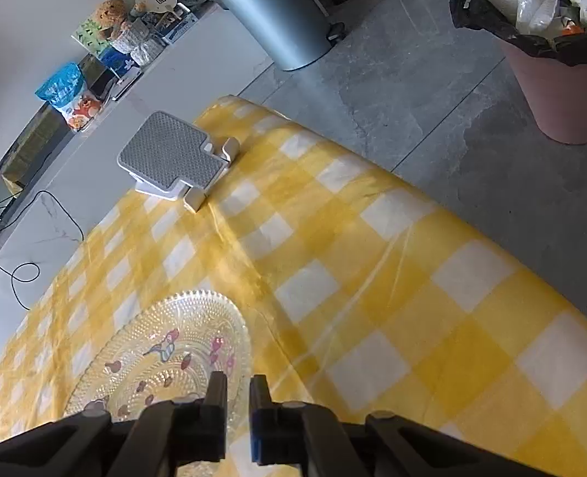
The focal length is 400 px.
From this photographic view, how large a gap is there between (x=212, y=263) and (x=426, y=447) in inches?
8.29

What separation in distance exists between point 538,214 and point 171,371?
608 millimetres

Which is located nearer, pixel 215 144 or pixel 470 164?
pixel 215 144

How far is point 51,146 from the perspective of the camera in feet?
4.668

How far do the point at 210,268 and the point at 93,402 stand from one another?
11.8 cm

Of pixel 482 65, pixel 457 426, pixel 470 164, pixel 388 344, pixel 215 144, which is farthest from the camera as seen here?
pixel 482 65

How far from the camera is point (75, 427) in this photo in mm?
72

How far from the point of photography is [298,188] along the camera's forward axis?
0.262 metres

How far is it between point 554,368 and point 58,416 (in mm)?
340

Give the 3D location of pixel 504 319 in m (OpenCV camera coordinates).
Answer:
(0.083, 0.029, 0.145)

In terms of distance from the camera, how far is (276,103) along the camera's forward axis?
4.021 feet

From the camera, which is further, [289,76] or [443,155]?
[289,76]

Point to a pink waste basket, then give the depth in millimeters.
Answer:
[559, 81], 484 millimeters

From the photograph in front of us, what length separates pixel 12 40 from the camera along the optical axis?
3.676 feet

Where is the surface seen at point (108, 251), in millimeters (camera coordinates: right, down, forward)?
(-181, 10, 379)

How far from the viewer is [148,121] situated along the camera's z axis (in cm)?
33.7

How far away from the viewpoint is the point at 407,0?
1.185 metres

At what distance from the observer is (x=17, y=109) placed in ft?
4.109
